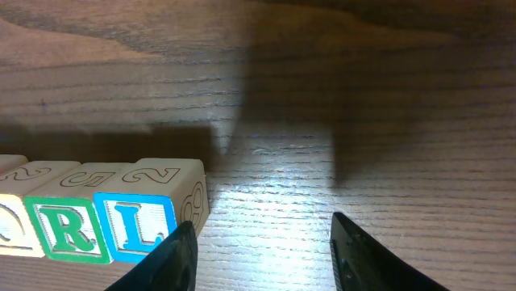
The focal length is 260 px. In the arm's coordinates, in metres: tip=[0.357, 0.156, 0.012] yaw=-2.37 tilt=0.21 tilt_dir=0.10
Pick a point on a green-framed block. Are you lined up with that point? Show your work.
Green-framed block: at (63, 217)
Spot straight below the gripper: (263, 208)
Error right in the picture ≈ -0.071 m
Error up in the picture ≈ 0.008 m (measured in the arm's xy plane; from this camera angle, the point appears below the landing spot)
Picture right, in the arm's axes = (cos(yaw), sin(yaw)) = (cos(-2.37), sin(-2.37)) = (-0.717, -0.697)
Picture up, in the arm's axes = (-sin(yaw), cos(yaw)) = (0.697, -0.717)
Move = error right × picture right + error up × picture up = -0.071 × (-0.717, -0.697) + 0.008 × (0.697, -0.717) = (0.056, 0.044) m
New position = tip + move = (0.357, 0.156) + (0.056, 0.044) = (0.413, 0.200) m
Length of the move = √(0.056² + 0.044²) = 0.071 m
Lined up (within 0.02 m)? 0.071 ≥ 0.02, so no
